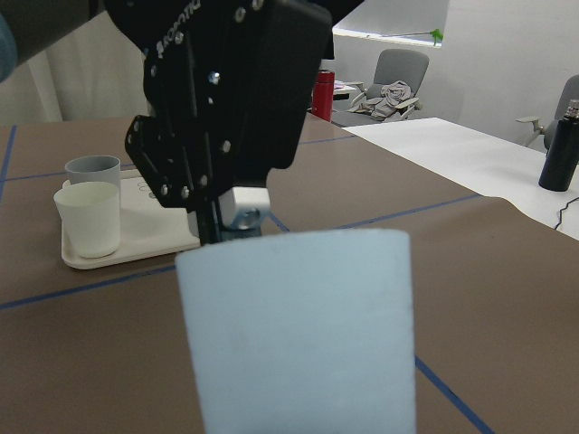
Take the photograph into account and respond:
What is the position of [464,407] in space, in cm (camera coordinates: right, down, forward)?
(15.5, 17.1, 37.1)

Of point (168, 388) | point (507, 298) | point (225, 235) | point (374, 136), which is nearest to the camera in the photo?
point (225, 235)

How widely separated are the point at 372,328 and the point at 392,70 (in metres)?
3.185

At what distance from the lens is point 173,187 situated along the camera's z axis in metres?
0.193

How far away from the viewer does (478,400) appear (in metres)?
0.379

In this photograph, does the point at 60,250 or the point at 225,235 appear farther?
the point at 60,250

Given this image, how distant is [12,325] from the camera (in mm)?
441

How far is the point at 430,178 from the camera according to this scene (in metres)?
0.853

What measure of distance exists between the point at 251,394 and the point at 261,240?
0.042m

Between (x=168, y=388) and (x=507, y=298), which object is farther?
(x=507, y=298)

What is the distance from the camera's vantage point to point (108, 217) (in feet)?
1.757

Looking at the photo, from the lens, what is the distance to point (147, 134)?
0.209 metres

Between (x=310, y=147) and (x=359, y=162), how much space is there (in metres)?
0.138

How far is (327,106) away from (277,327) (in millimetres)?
1243

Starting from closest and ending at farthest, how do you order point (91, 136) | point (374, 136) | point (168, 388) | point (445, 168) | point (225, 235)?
point (225, 235)
point (168, 388)
point (91, 136)
point (445, 168)
point (374, 136)

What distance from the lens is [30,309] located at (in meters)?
0.464

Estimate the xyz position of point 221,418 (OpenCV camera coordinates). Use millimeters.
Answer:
(-19, 57, 117)

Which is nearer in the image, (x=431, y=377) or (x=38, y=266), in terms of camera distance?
(x=431, y=377)

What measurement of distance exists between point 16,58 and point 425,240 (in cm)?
54.4

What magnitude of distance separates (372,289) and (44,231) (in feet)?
2.083

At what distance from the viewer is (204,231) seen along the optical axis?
177 millimetres

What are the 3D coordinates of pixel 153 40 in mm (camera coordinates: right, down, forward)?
(-65, -83, 198)

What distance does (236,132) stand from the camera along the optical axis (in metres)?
0.158
